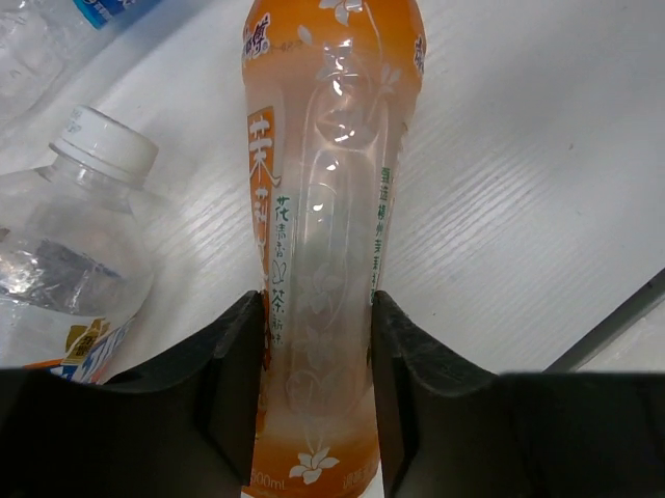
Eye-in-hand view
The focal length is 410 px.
**Question:** An instruction says 'move ___ from the labelled bottle at (334, 66) to reach the blue label at (98, 18)' in the camera's view. Which word would make it wrong, left or right?
**Answer:** right

**Question:** Moving straight at a fixed speed, which of the blue-white-labelled bottle at (43, 31) or the labelled bottle at (334, 66) would take the camera more seconds to touch?
**Answer:** the blue-white-labelled bottle

**Question:** Sliding the blue label at (98, 18) straight sideways out of the frame, which way is the longer trip, right or left?
**Answer:** right

**Question:** With two side-by-side cameras at this spot, which would have the bigger pixel offset between views: the labelled bottle at (334, 66) or the blue-white-labelled bottle at (43, 31)?
**Answer:** the labelled bottle

**Question:** If a tool sweeps the labelled bottle at (334, 66) rightward in the camera image, does the labelled bottle at (334, 66) get closer to the blue-white-labelled bottle at (43, 31)?
**Answer:** no

